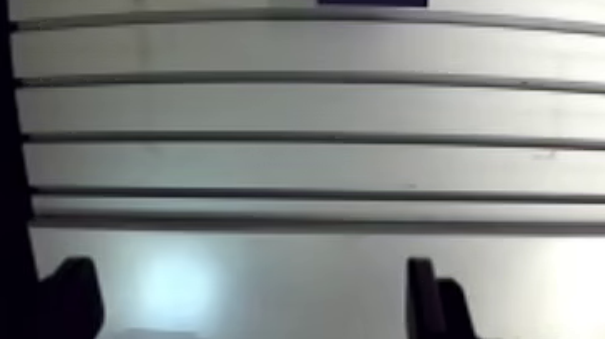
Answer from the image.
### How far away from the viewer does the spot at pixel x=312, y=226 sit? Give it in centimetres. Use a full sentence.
The spot at pixel x=312, y=226 appears at a camera distance of 54.7 cm.

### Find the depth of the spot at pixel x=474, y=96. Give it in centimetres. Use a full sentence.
The depth of the spot at pixel x=474, y=96 is 50.2 cm.

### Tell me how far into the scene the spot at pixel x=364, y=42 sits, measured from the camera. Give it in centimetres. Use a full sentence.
Relative to the camera, the spot at pixel x=364, y=42 sits at a depth of 49.5 cm.

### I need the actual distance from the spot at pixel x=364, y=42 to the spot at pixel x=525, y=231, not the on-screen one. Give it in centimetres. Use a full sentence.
A straight line from the spot at pixel x=364, y=42 to the spot at pixel x=525, y=231 would be 21.6 cm long.

